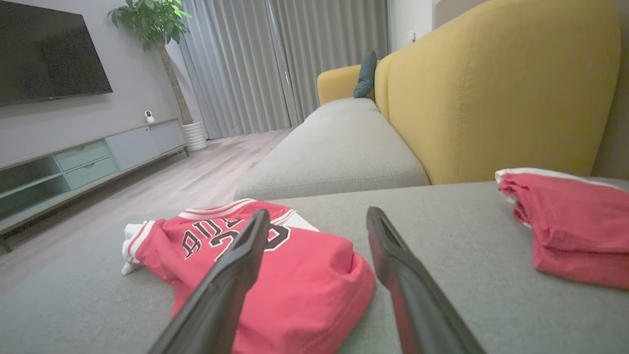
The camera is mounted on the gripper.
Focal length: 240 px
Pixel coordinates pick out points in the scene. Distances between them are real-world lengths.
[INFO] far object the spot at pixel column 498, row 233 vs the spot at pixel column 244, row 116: the spot at pixel column 244, row 116
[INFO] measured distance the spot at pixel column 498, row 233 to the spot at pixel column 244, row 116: 4.1 metres
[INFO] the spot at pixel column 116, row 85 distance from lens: 2.6 metres
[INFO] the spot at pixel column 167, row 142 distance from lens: 2.8 metres
